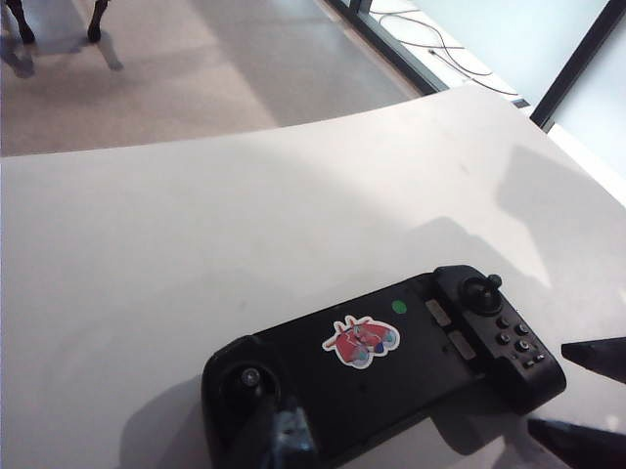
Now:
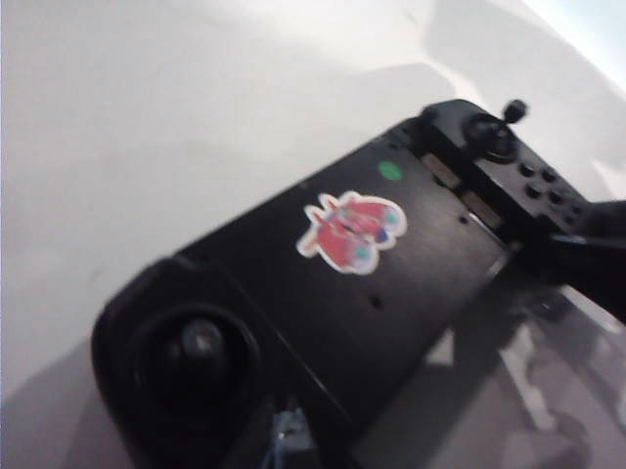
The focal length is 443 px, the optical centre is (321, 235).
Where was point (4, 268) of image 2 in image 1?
[204, 287]
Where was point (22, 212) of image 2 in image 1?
[216, 262]
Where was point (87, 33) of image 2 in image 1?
[257, 173]
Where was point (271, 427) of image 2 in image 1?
on the gripper
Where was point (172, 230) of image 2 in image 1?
[284, 281]
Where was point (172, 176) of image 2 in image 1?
[288, 253]
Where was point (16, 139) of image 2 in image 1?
[217, 226]
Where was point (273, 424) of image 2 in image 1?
on the gripper
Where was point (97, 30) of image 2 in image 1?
[262, 172]
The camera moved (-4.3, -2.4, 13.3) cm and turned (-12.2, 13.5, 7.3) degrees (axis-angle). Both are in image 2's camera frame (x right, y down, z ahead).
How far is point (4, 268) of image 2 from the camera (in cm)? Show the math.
Same point in image 1: (204, 287)
Lens distortion: small
Without the rotation = (204, 287) rotated by (12.2, -13.5, -7.3) degrees = (86, 215)
Parallax in x = 86 − 4 = 82 px
Pixels from centre = 86 − 321 = -235 px
Depth = (focal length × move right − pixels from centre × move ahead) ÷ parallax = (443 × (-4.3) − (-235) × 13.3) ÷ 82 = (-1904.9 − (-3125.5)) ÷ 82 = 1220.6 ÷ 82 = 14.9 cm
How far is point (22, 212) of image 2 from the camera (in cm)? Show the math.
Same point in image 1: (216, 262)
Lens distortion: small
Without the rotation = (216, 262) rotated by (12.2, -13.5, -7.3) degrees = (94, 187)
Parallax in x = 94 − 22 = 72 px
Pixels from centre = 94 − 321 = -227 px
Depth = (focal length × move right − pixels from centre × move ahead) ÷ parallax = (443 × (-4.3) − (-227) × 13.3) ÷ 72 = (-1904.9 − (-3019.1)) ÷ 72 = 1114.2 ÷ 72 = 15.5 cm
